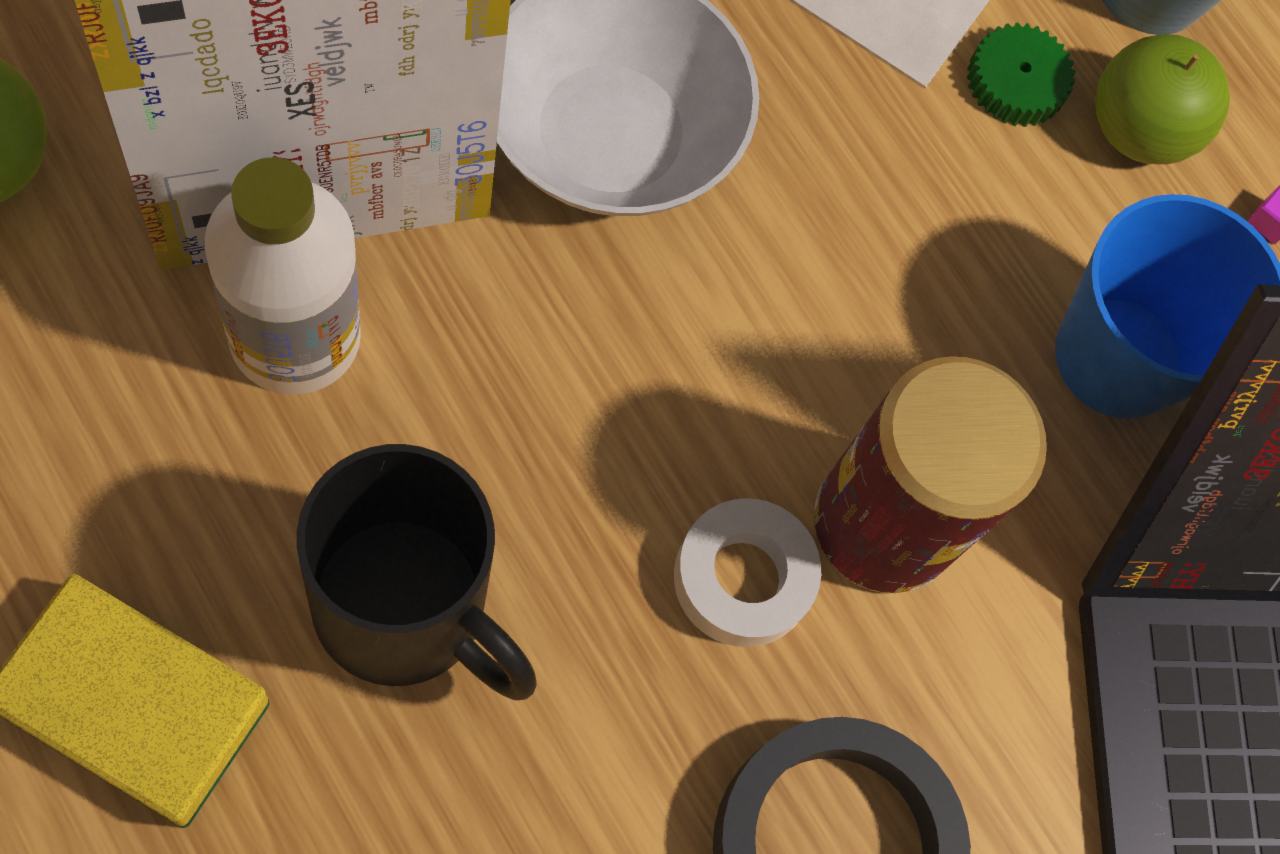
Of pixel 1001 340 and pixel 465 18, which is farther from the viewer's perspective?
pixel 1001 340

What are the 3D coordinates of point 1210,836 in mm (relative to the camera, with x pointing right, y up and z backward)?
(241, -173, -725)

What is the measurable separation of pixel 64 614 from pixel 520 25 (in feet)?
1.091

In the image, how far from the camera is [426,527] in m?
0.736

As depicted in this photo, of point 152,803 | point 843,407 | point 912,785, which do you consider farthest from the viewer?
point 843,407

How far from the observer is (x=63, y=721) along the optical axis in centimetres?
66.9

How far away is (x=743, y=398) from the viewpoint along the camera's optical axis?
78.0 centimetres

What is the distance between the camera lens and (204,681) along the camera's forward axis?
0.681 metres

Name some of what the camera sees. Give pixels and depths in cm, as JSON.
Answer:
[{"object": "bottle", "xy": [285, 278], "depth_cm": 65.8}, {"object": "sponge", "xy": [129, 700], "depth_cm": 67.5}]

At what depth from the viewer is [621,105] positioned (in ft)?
2.687

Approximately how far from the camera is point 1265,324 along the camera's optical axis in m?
0.614

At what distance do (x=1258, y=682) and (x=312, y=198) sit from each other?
1.489 feet

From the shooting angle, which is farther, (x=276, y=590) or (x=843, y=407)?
(x=843, y=407)

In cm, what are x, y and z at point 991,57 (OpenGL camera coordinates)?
(17.3, 18.2, -84.3)

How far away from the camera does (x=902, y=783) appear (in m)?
0.716

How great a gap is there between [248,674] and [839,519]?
254mm

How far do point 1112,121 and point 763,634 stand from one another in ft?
1.007

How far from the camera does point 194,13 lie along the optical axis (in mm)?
590
